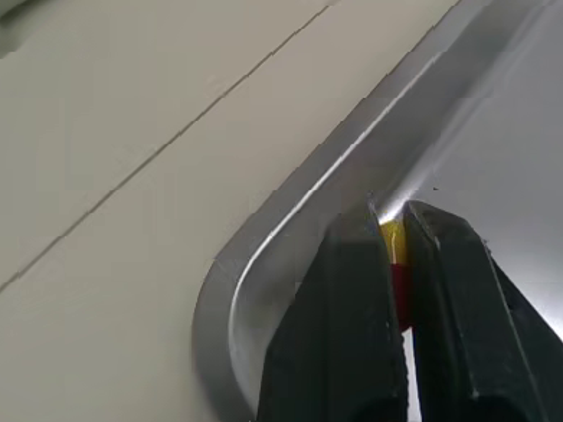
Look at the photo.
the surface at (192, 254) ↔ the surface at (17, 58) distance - 151 millimeters
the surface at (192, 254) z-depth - 202 millimeters
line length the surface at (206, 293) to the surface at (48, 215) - 90 millimeters
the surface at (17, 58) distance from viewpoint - 280 millimeters
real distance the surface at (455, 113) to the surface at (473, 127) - 10 millimeters
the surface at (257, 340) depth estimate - 159 millimeters
